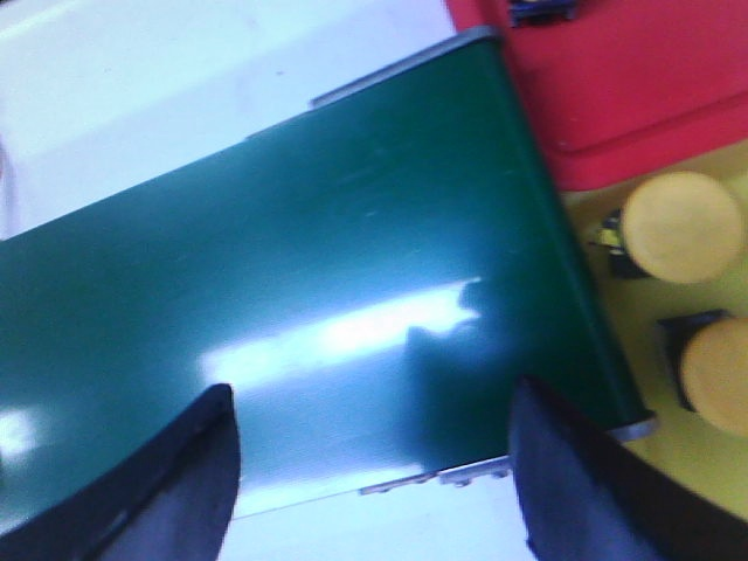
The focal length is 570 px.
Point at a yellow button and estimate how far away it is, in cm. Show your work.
Location: (681, 221)
Edge pixels: (683, 172), (683, 282)
Apparent span = 282 − 172 = 110 px
Physical span ≈ 3.7 cm
Distance from the camera = focal length × physical span ÷ apparent span = 570 × 3.7 ÷ 110 = 19.2 cm
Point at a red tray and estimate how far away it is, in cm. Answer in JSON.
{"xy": [635, 87], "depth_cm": 27.0}
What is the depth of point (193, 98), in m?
0.331
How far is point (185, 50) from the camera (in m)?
0.334
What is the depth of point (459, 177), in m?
0.220
